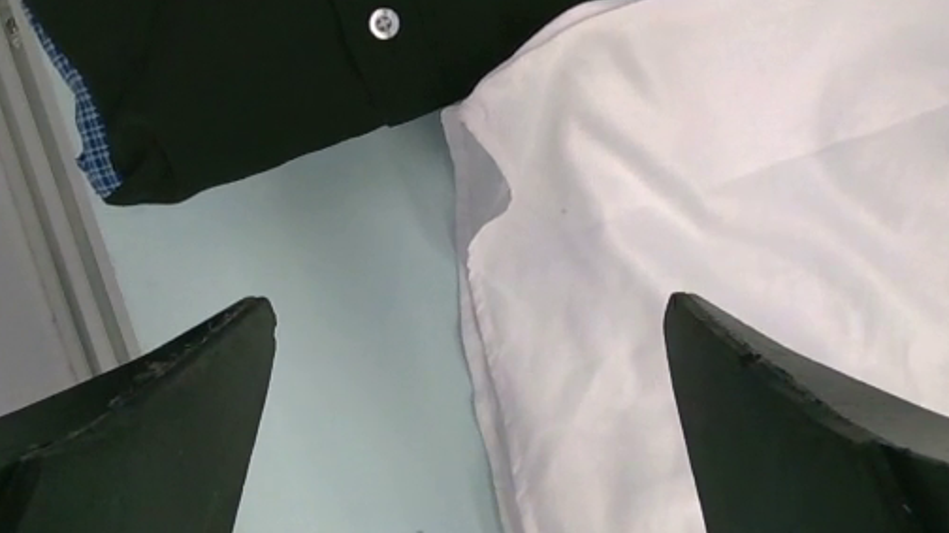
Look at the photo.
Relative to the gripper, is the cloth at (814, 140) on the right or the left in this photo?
right
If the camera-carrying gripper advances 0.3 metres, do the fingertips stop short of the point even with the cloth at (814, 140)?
no
